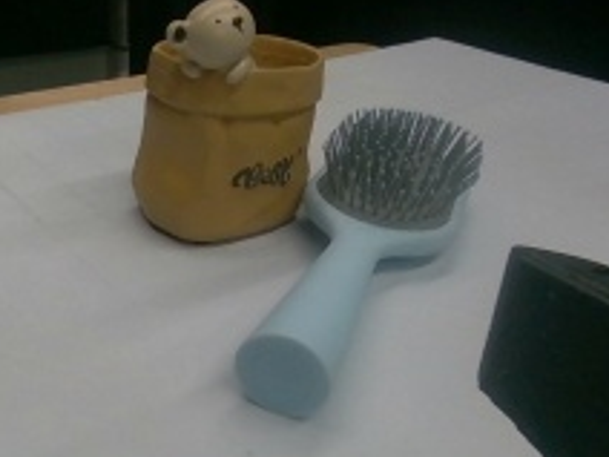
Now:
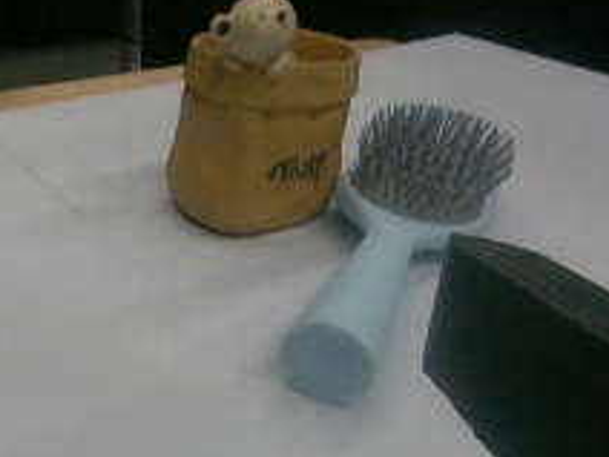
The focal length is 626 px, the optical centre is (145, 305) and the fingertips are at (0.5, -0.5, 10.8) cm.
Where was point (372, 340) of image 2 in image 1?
[328, 351]
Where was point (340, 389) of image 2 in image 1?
[295, 402]
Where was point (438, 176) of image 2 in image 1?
[404, 182]
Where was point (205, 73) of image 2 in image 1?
[165, 80]
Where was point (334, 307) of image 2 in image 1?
[291, 318]
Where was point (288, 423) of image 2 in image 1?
[242, 439]
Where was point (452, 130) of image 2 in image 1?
[420, 135]
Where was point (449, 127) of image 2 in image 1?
[417, 132]
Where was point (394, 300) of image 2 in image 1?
[357, 309]
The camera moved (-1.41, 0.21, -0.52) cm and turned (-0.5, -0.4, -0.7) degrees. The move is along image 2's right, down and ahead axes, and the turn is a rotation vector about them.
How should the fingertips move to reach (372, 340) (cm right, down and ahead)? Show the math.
In image 1: (328, 351)
Lens distortion: small
Without the rotation = (328, 351) rotated by (0.5, 0.4, 0.7) degrees = (332, 348)
Shift in x = 332 - 372 = -40 px
Pixels from centre = 332 - 145 = 187 px
Depth = (focal length · move right - pixels from centre · move ahead) / shift = (626 · (-1.41) - 187 · (-0.52)) / (-40) = (-882.66 - (-97.24)) / (-40) = -785.42 / (-40) = 19.6 cm
Right of the camera = (x - centre x) · depth / focal length = (372 - 145) · 19.6 / 626 = 7.1 cm
Down from the camera = (y - centre y) · depth / focal length = (340 - 305) · 19.6 / 626 = 1.1 cm
From the fingertips = (right, down, depth) - fingertips = (7.1, 1.1, 19.6) - (0.5, -0.5, 10.8) = (6.6, 1.6, 8.8) cm
Would the fingertips close on that exact spot? no
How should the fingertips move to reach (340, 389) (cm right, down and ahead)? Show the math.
In image 1: (295, 402)
Lens distortion: small
Without the rotation = (295, 402) rotated by (0.5, 0.4, 0.7) degrees = (298, 398)
Shift in x = 298 - 340 = -42 px
Pixels from centre = 298 - 145 = 153 px
Depth = (focal length · move right - pixels from centre · move ahead) / shift = (626 · (-1.41) - 153 · (-0.52)) / (-42) = (-882.66 - (-79.56)) / (-42) = -803.1 / (-42) = 19.1 cm
Right of the camera = (x - centre x) · depth / focal length = (340 - 145) · 19.1 / 626 = 5.9 cm
Down from the camera = (y - centre y) · depth / focal length = (389 - 305) · 19.1 / 626 = 2.6 cm
From the fingertips = (right, down, depth) - fingertips = (5.9, 2.6, 19.1) - (0.5, -0.5, 10.8) = (5.4, 3.1, 8.3) cm
Would the fingertips close on that exact spot? no
